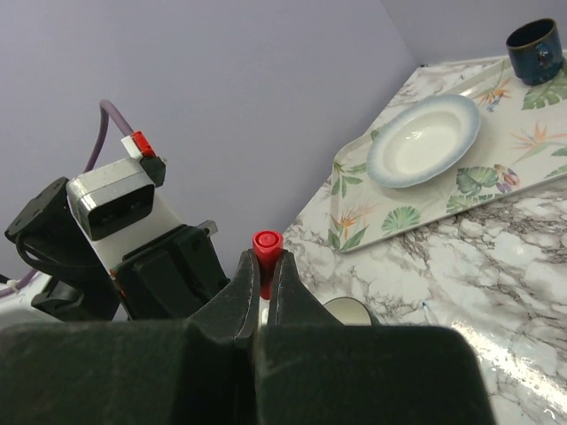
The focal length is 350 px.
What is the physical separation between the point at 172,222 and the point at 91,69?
1.653 feet

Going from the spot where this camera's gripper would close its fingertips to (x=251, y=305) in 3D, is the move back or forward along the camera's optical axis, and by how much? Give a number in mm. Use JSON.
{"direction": "back", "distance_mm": 60}

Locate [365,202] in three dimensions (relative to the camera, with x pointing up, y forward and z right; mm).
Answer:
(24, 680, 155)

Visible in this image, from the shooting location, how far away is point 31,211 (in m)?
0.26

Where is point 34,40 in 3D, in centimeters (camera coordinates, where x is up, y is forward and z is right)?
(27.8, 54.8, -40.1)

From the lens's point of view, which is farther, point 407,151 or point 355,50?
point 355,50

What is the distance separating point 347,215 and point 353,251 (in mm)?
87

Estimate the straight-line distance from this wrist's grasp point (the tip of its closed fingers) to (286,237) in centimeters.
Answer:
65.5

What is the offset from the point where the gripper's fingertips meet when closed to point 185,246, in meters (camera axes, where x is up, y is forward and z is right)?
(-0.001, 0.077, -0.059)

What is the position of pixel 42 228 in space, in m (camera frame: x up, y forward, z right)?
(-0.010, 0.246, -0.175)

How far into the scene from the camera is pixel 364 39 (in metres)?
0.79

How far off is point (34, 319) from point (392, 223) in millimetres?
515

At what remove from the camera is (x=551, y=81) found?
0.55 meters

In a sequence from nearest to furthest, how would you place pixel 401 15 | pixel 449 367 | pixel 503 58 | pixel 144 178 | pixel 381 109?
pixel 449 367
pixel 144 178
pixel 503 58
pixel 401 15
pixel 381 109

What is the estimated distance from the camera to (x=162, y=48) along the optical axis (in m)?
0.63

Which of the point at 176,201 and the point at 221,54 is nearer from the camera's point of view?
the point at 221,54

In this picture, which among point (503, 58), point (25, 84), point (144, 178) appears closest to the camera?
point (144, 178)

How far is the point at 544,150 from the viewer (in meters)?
0.49

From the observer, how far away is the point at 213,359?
0.04 m

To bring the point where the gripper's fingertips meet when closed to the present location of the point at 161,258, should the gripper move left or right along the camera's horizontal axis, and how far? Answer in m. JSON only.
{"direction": "left", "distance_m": 0.071}

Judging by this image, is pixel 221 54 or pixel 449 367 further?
pixel 221 54

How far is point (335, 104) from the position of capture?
809mm

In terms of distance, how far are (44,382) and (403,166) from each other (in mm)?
663

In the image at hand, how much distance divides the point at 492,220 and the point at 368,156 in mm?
272

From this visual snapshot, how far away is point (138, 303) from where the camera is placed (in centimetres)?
21.6

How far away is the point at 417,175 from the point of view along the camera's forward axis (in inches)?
22.75

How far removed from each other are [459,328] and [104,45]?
70.0 centimetres
